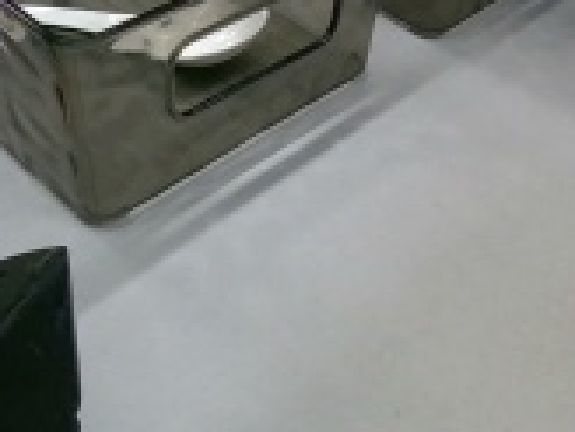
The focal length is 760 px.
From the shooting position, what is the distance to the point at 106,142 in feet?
0.802

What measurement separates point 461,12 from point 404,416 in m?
0.218

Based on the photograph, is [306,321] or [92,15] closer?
[306,321]

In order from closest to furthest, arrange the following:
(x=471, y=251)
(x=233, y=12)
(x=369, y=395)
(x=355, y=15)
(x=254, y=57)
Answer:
1. (x=369, y=395)
2. (x=233, y=12)
3. (x=471, y=251)
4. (x=355, y=15)
5. (x=254, y=57)

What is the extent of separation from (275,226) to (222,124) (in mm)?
43

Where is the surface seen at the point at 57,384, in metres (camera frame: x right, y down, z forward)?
(-0.027, 0.020, 0.091)

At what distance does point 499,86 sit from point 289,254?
144 mm

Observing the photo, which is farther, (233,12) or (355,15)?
(355,15)

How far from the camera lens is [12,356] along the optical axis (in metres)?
0.079

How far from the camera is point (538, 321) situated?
10.01 inches

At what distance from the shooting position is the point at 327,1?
295 mm

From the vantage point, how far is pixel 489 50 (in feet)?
1.197

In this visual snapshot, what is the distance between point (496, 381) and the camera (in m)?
0.236

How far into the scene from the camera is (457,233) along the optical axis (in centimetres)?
28.0

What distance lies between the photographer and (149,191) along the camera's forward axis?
0.901ft

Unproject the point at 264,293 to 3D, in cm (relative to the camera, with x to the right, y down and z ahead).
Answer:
(-0.7, 2.6, 25.4)

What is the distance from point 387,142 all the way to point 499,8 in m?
0.130
